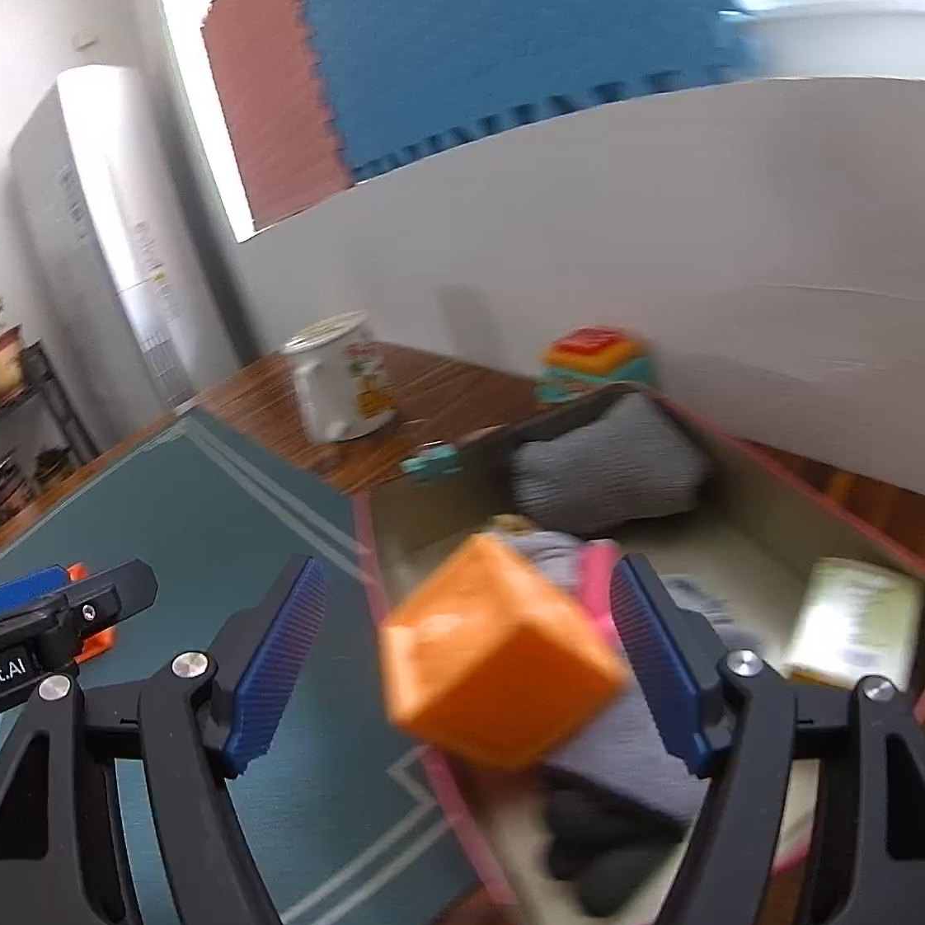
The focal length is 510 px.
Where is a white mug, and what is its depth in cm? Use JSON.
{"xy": [341, 382], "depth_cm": 43.9}
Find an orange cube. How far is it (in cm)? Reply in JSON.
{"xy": [492, 661], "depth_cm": 12.6}
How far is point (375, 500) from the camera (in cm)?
26.8
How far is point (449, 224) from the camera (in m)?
0.452
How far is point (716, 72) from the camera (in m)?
0.215
